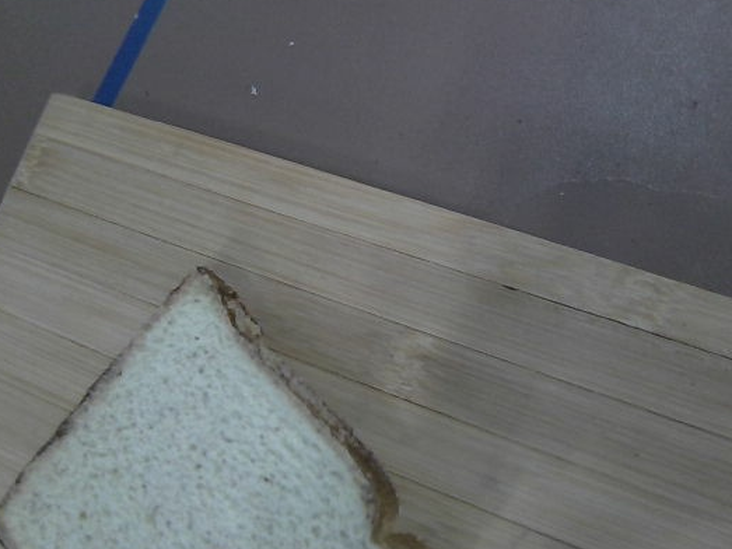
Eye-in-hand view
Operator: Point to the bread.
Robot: <209, 504>
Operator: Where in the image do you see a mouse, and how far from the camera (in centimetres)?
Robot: Not visible
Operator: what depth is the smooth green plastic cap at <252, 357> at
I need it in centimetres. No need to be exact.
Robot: Not in this picture
